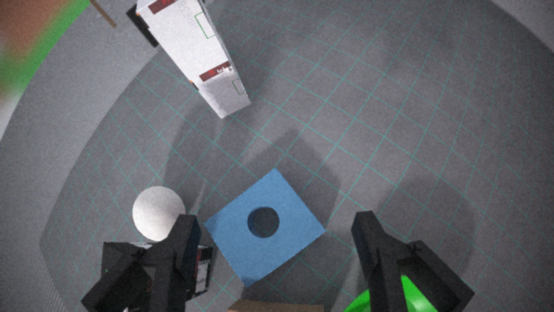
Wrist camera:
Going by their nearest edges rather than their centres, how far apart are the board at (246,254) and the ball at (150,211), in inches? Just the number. 0.7
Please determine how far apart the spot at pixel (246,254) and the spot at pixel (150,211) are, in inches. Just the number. 2.9
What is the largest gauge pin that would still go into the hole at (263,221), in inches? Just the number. 0.9
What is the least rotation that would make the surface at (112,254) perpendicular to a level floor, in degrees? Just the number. 89
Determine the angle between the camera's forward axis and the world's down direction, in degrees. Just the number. 20
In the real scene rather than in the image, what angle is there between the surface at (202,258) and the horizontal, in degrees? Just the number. 90
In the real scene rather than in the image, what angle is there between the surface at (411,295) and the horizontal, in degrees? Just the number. 41
